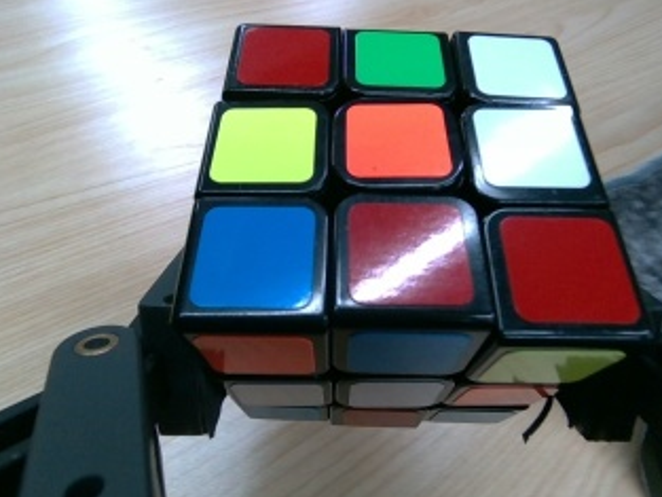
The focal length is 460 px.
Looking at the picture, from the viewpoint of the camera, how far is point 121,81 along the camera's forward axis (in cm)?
25.5

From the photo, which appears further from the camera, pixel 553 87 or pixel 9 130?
pixel 9 130

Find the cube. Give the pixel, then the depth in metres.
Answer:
(400, 201), 0.062 metres

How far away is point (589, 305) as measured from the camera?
54 mm

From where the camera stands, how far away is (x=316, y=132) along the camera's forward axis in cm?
6.7

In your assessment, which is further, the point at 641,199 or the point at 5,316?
the point at 641,199

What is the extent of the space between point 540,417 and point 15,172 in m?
0.234

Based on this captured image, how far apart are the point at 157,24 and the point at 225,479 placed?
282 mm

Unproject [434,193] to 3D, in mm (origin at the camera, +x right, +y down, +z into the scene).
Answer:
(15, -8, 65)

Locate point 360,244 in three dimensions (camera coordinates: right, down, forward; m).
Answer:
(0.004, -0.001, 0.058)

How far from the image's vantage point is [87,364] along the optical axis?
6.5cm

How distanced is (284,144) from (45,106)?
22.9 centimetres

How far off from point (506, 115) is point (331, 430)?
0.366 ft

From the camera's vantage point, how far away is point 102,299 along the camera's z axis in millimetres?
168

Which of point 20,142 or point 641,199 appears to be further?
point 20,142

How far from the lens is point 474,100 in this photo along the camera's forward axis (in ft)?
0.237

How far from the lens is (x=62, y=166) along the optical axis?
0.210 meters

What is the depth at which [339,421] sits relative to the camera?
0.097 metres
